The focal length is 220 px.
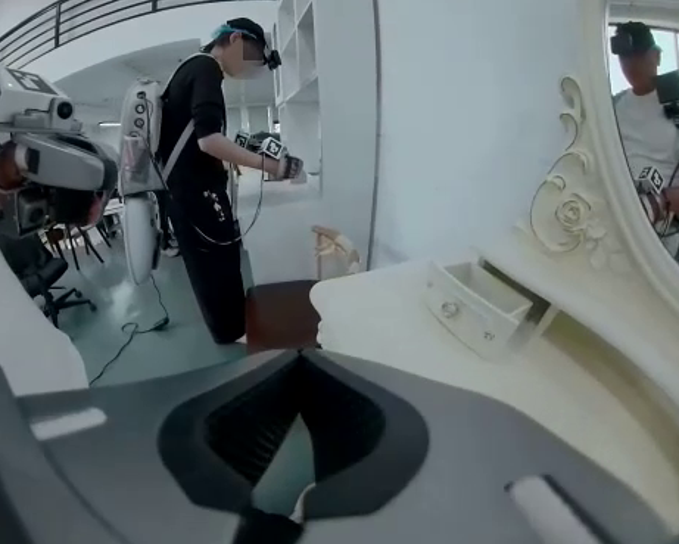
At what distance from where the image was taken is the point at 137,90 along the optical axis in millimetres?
396

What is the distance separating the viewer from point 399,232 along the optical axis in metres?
0.927

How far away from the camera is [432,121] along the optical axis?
604 mm

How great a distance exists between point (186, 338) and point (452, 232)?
1491mm

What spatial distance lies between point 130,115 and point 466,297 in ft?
3.339

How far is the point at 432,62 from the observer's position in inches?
19.79

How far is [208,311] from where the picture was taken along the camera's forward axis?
95.2cm

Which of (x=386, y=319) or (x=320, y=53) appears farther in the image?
(x=320, y=53)

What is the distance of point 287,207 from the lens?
0.873 m

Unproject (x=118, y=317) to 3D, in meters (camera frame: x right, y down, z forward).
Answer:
(-1.614, 0.394, 1.171)

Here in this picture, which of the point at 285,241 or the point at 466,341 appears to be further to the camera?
the point at 285,241

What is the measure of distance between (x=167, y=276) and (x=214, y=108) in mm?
1700

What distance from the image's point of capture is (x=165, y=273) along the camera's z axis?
5.522 ft

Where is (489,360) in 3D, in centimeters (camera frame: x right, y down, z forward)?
(23.6, 13.9, 31.5)

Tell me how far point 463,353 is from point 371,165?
837 mm

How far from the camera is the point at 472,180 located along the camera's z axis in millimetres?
553

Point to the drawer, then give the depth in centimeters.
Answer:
(482, 301), 31.2 centimeters

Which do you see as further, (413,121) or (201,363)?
(201,363)
